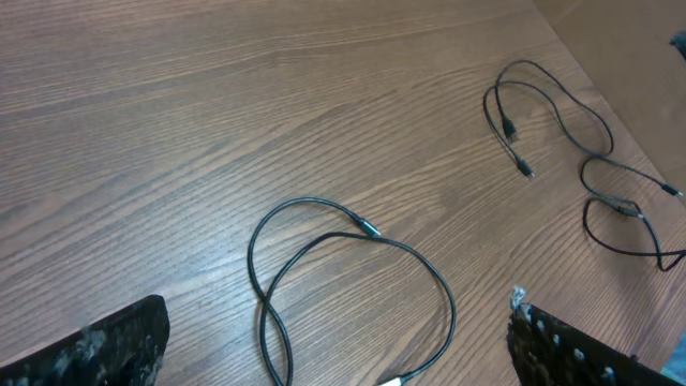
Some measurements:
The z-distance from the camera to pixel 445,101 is 21.6 inches.
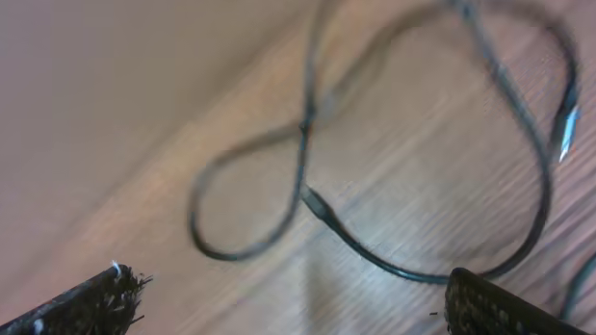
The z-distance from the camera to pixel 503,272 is 7.2 inches.
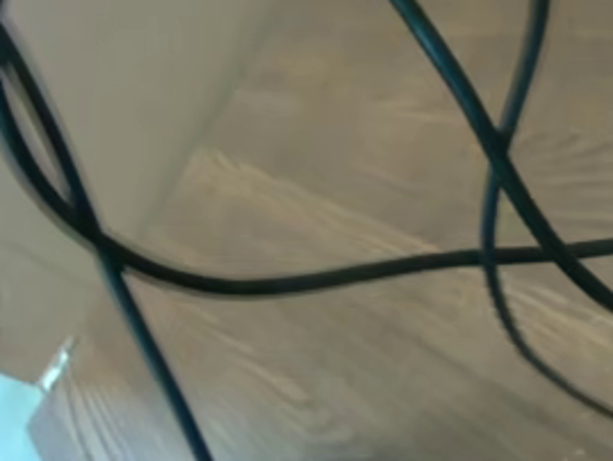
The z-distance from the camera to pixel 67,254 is 38.5 inches.
